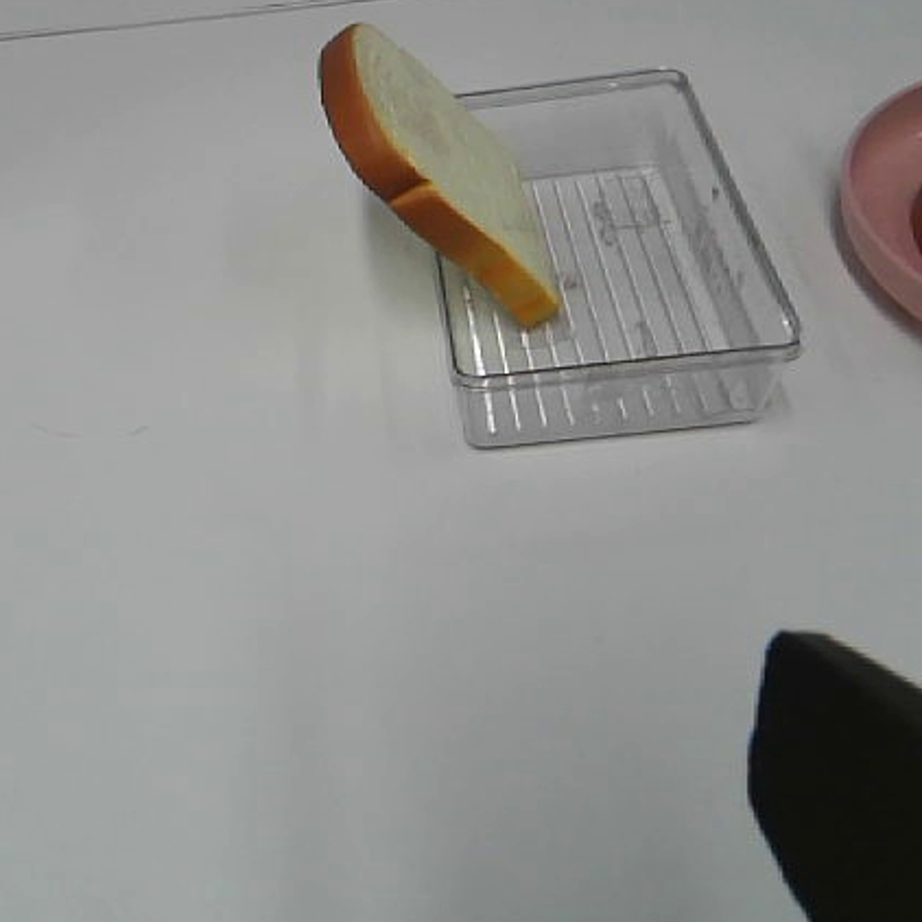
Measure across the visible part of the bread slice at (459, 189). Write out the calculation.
Actual size ≈ 14.5 cm
Edge pixels: (322, 52), (558, 288)
Size in the image = √((558 - 322)² + (288 - 52)²) = 334 px
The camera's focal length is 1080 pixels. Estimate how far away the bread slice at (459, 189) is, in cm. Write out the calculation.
Depth = focal length × actual size / size in the image = 1080 × 14.5 / 334 = 46.9 cm
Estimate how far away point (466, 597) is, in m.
0.403
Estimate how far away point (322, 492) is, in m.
0.441
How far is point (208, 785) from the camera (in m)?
0.367
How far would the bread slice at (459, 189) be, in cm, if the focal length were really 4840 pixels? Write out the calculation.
Depth = focal length × actual size / size in the image = 4840 × 14.5 / 334 = 210.1 cm
